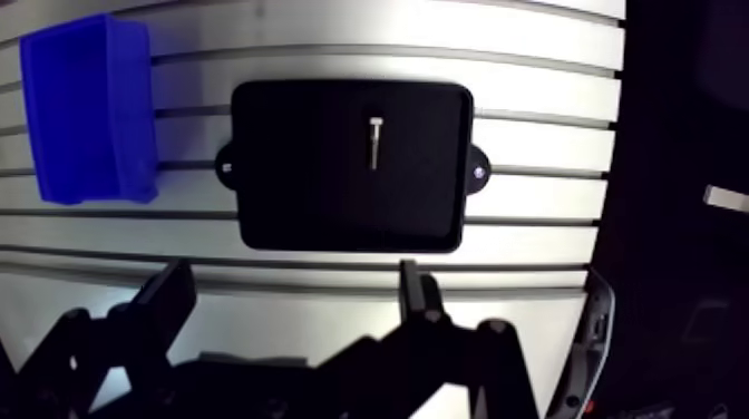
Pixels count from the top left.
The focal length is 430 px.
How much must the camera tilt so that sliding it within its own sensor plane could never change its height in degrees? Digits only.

18

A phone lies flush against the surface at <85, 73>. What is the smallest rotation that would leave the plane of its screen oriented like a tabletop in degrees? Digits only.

6

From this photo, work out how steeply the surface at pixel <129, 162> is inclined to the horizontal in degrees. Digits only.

86

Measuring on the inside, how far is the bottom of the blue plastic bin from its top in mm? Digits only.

72

